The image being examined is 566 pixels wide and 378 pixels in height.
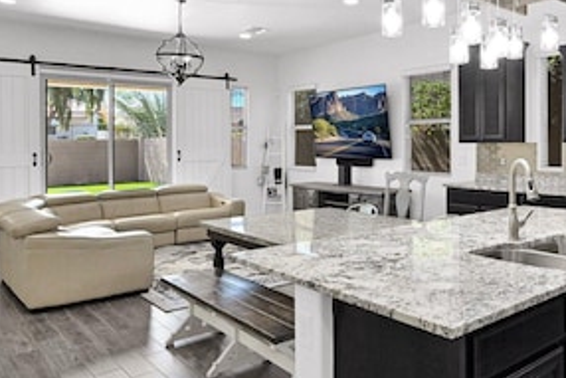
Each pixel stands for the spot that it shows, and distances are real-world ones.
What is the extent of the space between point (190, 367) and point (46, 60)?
5.62 meters

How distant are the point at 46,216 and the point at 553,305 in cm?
424

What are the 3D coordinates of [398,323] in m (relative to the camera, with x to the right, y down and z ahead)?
(0.36, 0.40, 1.67)

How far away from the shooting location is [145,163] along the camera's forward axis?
30.6 ft

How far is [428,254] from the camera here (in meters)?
2.26

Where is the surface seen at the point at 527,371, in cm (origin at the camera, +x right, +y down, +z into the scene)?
(76, 56, 164)

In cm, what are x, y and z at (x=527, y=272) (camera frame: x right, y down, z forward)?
(88, 30, 187)

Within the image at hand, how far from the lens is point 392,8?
2378mm

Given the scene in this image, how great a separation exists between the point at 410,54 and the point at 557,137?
234 cm

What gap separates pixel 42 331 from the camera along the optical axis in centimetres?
441

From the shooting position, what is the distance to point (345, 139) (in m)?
7.94

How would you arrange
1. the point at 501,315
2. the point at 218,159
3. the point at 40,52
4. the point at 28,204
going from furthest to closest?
the point at 218,159 → the point at 40,52 → the point at 28,204 → the point at 501,315

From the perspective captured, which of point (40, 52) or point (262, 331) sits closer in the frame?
point (262, 331)

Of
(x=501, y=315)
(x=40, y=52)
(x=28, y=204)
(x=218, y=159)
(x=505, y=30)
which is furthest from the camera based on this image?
(x=218, y=159)

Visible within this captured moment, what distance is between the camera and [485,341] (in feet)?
4.98

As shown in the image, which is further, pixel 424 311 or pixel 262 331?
pixel 262 331

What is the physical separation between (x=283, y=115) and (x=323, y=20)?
2914 millimetres

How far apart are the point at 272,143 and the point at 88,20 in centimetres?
348

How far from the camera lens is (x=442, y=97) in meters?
6.58

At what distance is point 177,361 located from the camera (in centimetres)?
367

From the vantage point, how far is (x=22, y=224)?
4.87 metres

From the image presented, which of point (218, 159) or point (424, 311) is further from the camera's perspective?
point (218, 159)

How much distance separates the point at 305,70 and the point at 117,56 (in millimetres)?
2733
